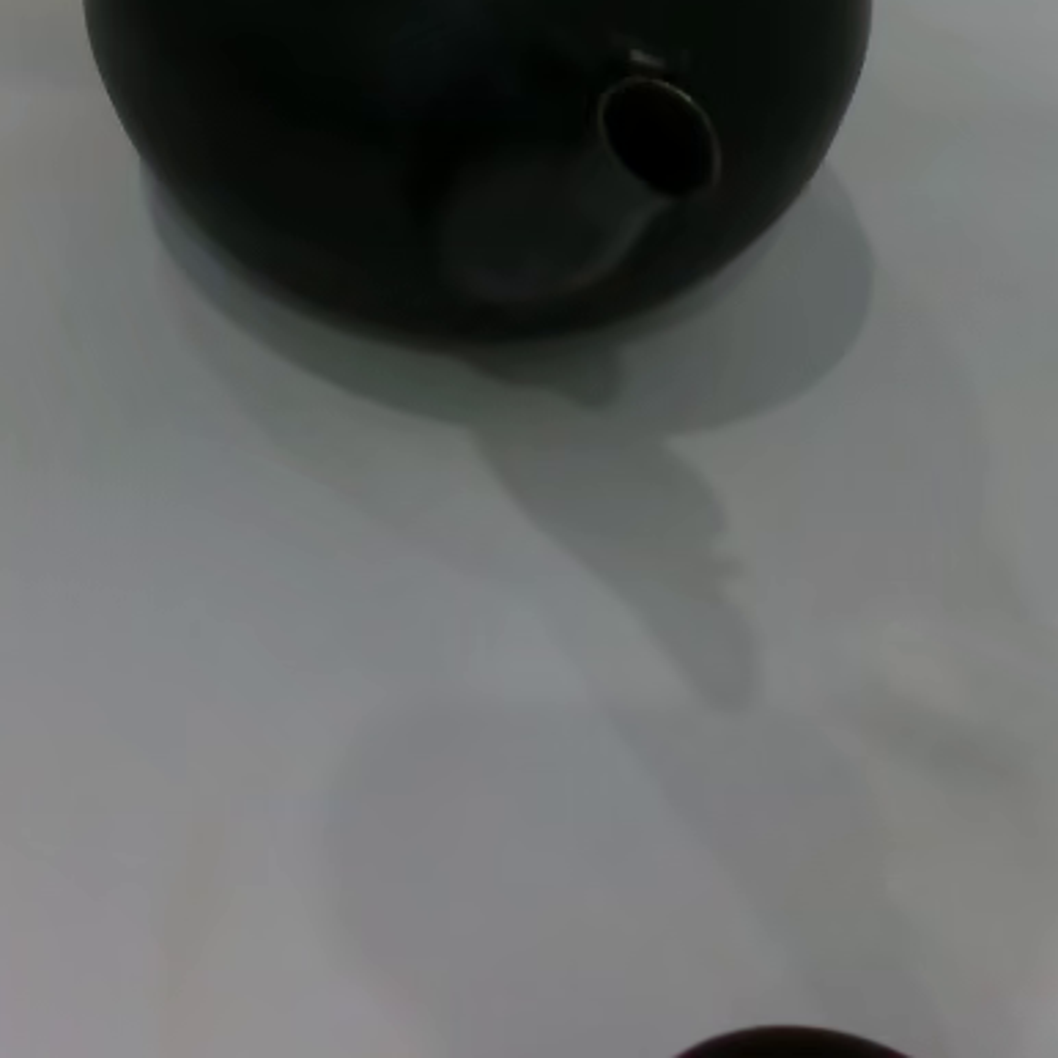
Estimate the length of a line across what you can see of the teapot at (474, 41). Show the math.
True size: about 12.5 cm
Edge pixels: (91, 41), (867, 41)
Size in the image = 867 - 91 = 776 px
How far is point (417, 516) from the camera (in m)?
0.259
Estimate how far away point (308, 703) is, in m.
0.233
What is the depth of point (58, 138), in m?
0.313
